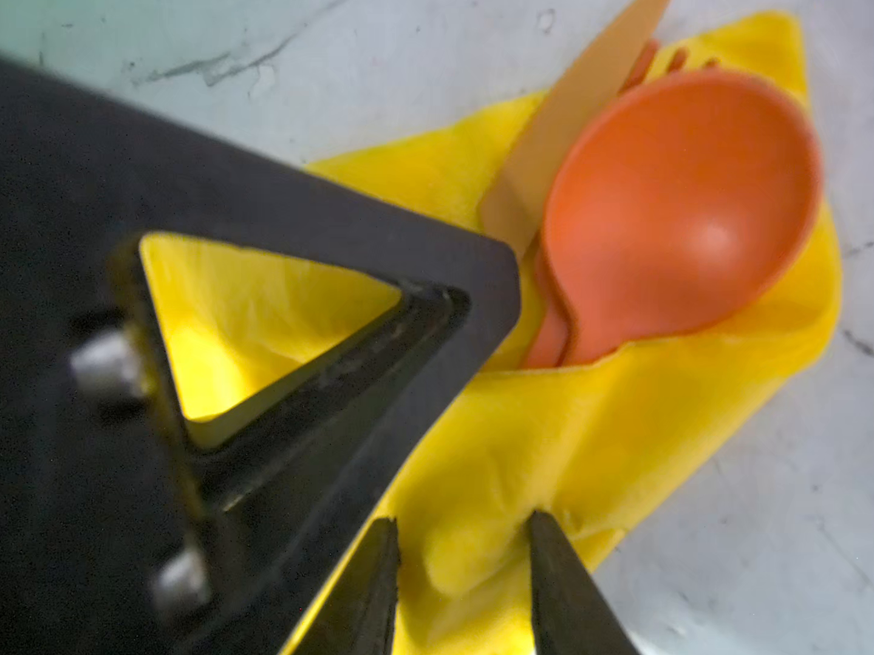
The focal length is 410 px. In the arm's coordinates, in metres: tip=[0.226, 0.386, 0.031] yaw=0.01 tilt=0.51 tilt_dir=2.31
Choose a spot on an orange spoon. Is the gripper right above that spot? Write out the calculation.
Orange spoon: at (685, 196)
Going straight down, the gripper lands at: (452, 536)
Offset right in the image ≈ 0.045 m
Offset up in the image ≈ 0.070 m
Image right, in the arm's axes = (cos(yaw), sin(yaw)) = (cos(0.01), sin(0.01)) = (1.000, 0.010)
Image up, in the arm's axes = (-sin(yaw), cos(yaw)) = (-0.010, 1.000)
Move = offset right × image right + offset up × image up = 0.045 × (1.000, 0.010) + 0.070 × (-0.010, 1.000) = (0.044, 0.070) m
New position = tip + move = (0.226, 0.386) + (0.044, 0.070) = (0.270, 0.456) m
Distance to move = √(0.044² + 0.070²) = 0.083 m
Lined up (within 0.02 m)? 0.083 ≥ 0.02, so no
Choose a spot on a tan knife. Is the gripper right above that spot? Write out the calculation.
Tan knife: at (511, 206)
Going straight down, the gripper lands at: (452, 536)
Offset right in the image ≈ 0.012 m
Offset up in the image ≈ 0.070 m
Image right, in the arm's axes = (cos(yaw), sin(yaw)) = (cos(0.01), sin(0.01)) = (1.000, 0.010)
Image up, in the arm's axes = (-sin(yaw), cos(yaw)) = (-0.010, 1.000)
Move = offset right × image right + offset up × image up = 0.012 × (1.000, 0.010) + 0.070 × (-0.010, 1.000) = (0.011, 0.070) m
New position = tip + move = (0.226, 0.386) + (0.011, 0.070) = (0.237, 0.456) m
Distance to move = √(0.011² + 0.070²) = 0.071 m
Lined up (within 0.02 m)? 0.071 ≥ 0.02, so no
